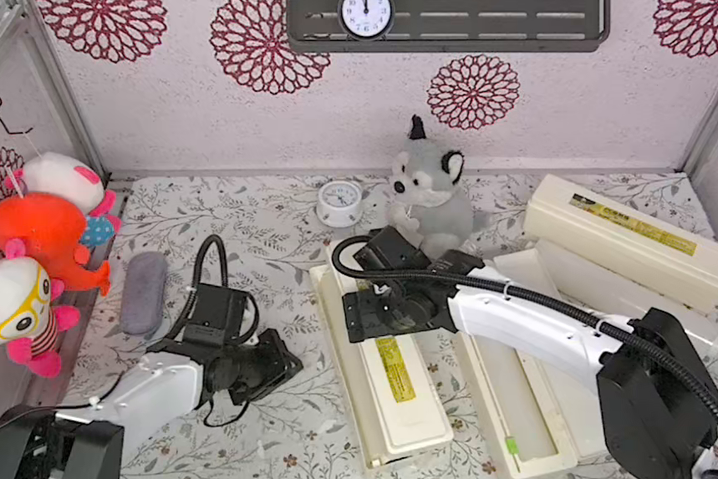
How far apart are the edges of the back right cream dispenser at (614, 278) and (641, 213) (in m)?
0.117
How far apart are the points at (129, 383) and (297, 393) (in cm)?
41.0
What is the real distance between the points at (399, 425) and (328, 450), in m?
0.147
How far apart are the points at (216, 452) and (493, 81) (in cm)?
78.0
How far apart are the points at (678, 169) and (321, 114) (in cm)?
73.4
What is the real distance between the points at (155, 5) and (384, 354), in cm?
66.5
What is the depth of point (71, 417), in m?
0.492
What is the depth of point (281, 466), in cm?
87.8
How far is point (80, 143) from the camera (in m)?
1.191
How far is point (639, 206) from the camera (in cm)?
120.0
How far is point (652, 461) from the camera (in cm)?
52.2
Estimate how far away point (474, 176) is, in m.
1.247
